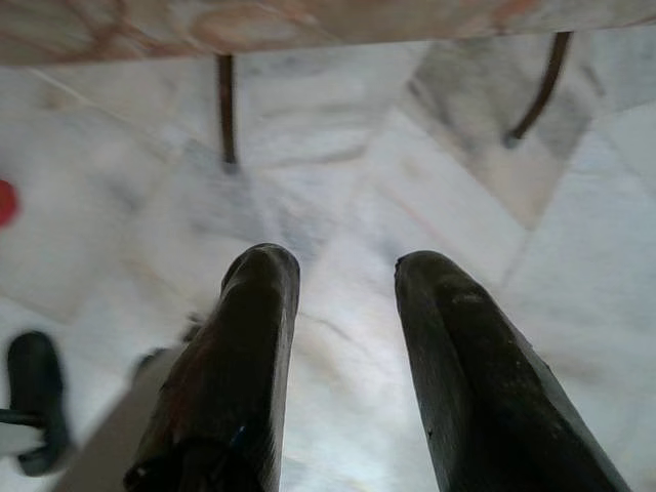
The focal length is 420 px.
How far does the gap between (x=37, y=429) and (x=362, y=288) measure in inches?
19.22

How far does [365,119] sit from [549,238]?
1.289 ft

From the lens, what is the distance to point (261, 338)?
2.48 inches

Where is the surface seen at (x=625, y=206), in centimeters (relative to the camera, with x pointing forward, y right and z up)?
(79.4, 57.4, 5.8)

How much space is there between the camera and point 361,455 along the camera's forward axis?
0.648m

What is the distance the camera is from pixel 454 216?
697 millimetres

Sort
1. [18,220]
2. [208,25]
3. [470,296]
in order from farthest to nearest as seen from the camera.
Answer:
1. [18,220]
2. [208,25]
3. [470,296]

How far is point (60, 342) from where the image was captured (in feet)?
1.969

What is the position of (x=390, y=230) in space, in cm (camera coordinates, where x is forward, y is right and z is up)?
(68.1, 10.2, 1.2)

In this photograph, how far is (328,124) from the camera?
68.0 cm

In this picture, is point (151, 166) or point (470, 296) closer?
point (470, 296)

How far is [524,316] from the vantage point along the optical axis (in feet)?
2.375

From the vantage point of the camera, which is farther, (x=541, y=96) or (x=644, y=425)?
(x=644, y=425)

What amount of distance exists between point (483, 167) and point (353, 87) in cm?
26.1

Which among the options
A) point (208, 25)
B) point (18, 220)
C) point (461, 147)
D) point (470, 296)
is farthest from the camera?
point (461, 147)

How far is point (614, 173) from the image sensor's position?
31.20 inches

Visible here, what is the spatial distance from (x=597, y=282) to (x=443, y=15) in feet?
2.013

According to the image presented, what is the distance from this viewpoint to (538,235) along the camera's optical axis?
0.732m

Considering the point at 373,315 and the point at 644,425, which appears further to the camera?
the point at 644,425

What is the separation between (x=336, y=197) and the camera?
67.3cm

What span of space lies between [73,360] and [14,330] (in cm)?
9.1

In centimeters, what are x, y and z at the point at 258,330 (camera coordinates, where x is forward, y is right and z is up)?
(6.4, -1.1, -1.4)

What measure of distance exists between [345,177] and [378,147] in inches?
3.03
